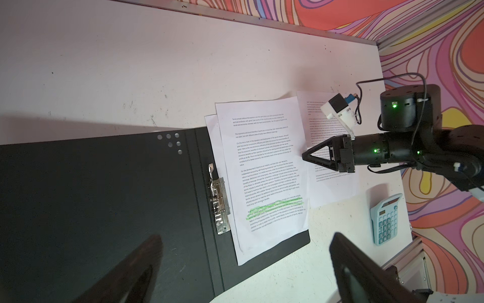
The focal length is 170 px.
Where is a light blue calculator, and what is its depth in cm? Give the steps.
Position in the image: (384, 213)
Edge pixels: (380, 245), (387, 198)
Apparent size = √((387 - 380)² + (245 - 198)²) = 48 px
Actual size ≈ 14.2 cm
Depth = focal length · actual size / apparent size = 170 · 14.2 / 48 = 50.3 cm
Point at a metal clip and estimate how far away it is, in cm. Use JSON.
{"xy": [217, 185], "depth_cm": 33.8}
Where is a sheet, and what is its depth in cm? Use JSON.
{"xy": [261, 126], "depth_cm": 40.3}
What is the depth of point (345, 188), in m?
0.503
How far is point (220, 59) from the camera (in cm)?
37.6
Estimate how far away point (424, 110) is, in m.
0.273
